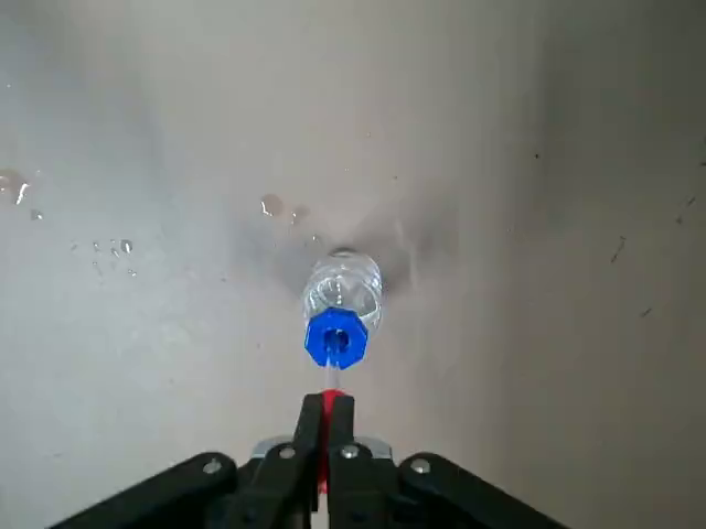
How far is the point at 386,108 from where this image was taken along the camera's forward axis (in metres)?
0.305

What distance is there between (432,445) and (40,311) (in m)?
0.365

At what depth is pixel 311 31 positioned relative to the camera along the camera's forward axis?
0.966ft

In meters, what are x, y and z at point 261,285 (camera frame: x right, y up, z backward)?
(-0.075, -0.016, -0.349)

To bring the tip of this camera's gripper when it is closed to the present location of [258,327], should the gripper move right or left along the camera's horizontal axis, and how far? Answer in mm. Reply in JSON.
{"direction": "left", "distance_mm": 72}

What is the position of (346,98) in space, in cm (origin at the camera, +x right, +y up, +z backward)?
(-0.5, 12.0, -30.5)

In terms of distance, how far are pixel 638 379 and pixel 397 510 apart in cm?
34.1

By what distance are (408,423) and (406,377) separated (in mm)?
46

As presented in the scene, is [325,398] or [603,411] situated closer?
[325,398]

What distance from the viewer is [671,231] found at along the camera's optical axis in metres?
0.318

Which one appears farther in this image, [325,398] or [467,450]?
[467,450]

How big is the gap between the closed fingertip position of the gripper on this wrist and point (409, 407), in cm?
23.4

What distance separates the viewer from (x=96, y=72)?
31.1 centimetres

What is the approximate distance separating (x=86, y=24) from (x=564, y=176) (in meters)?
0.361

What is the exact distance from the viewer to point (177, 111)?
0.315m

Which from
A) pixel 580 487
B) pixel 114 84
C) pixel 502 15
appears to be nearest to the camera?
pixel 502 15

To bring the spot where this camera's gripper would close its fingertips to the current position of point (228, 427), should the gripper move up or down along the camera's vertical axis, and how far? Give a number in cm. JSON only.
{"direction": "down", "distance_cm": 9.3}

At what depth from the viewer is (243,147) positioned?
0.319 m

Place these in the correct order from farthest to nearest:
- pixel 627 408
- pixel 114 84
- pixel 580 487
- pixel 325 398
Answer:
1. pixel 580 487
2. pixel 627 408
3. pixel 114 84
4. pixel 325 398

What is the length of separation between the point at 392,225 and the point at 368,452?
0.769ft

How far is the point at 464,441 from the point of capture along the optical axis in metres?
0.379

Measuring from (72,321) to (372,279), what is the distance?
0.269 meters

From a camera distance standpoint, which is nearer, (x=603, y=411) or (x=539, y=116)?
(x=539, y=116)

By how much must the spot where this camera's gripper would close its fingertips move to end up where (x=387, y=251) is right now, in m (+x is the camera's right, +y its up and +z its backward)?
(0.034, 0.066, -0.179)

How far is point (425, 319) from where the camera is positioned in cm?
34.8

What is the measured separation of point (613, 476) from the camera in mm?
380

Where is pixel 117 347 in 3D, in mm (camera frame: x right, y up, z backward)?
(-209, -72, -374)
